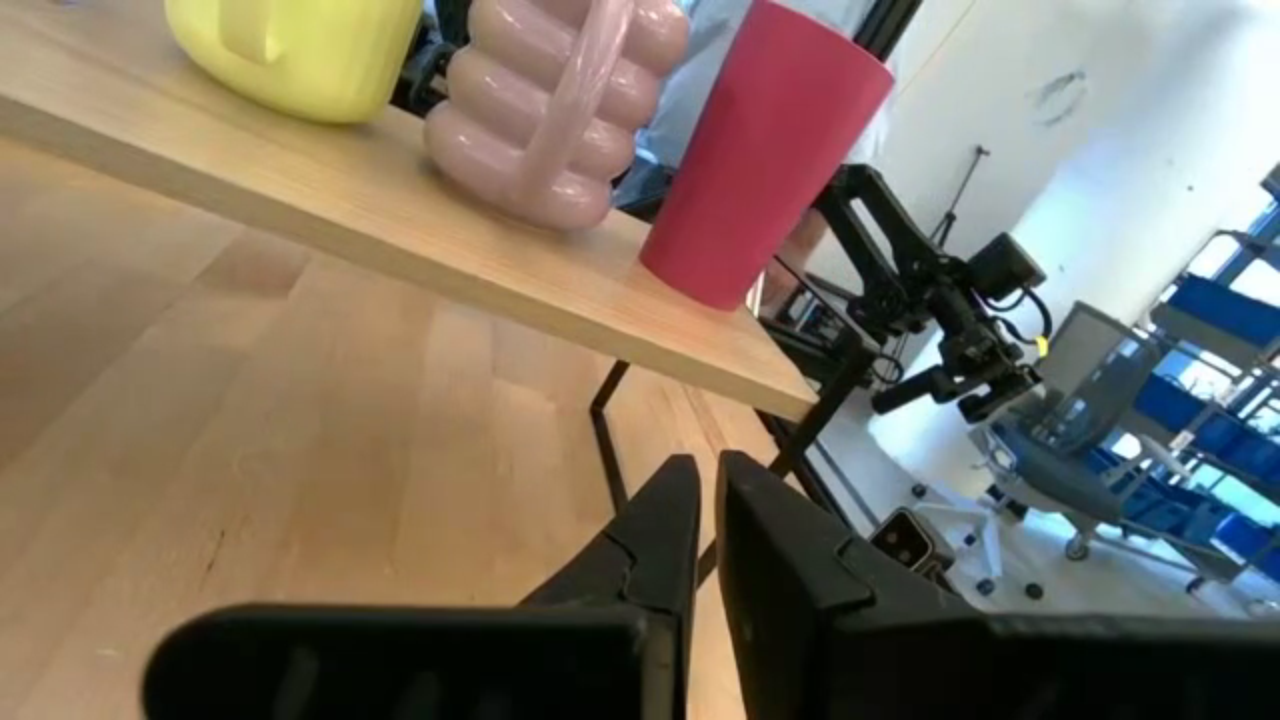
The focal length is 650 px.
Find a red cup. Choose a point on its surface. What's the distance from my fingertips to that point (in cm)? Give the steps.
Where the fingertips would meet: at (705, 481), depth ≈ 11.0 cm
Red cup: at (803, 87), depth ≈ 27.2 cm
Ahead = object depth - fingertip depth = 27.2 - 11.0 = 16.2 cm
Right of the fingertips ≈ 5.6 cm
Down from the fingertips ≈ -13.8 cm
Total distance = sqrt(ahead^2 + right^2 + down^2) = sqrt(16.2^2 + 5.6^2 + (-13.8)^2) = 22.0 cm
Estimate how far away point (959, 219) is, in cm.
319.7
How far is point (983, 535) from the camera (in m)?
3.077
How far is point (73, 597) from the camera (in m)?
0.203
